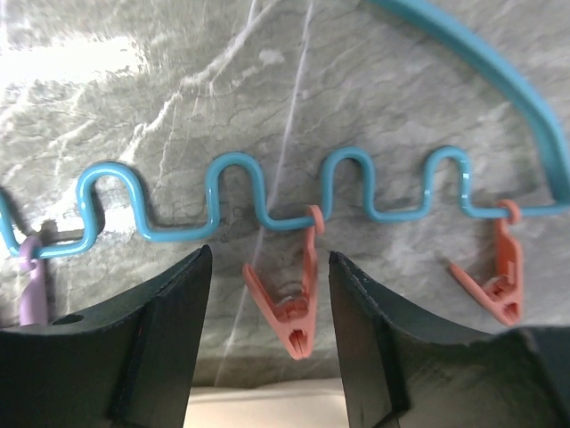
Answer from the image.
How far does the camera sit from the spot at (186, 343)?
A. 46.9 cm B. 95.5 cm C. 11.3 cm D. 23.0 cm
C
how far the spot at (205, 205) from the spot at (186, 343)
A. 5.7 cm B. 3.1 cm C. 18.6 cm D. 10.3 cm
A
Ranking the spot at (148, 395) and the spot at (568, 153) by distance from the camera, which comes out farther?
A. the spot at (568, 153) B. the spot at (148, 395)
A
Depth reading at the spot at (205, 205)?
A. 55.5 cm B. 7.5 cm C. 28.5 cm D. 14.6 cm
D
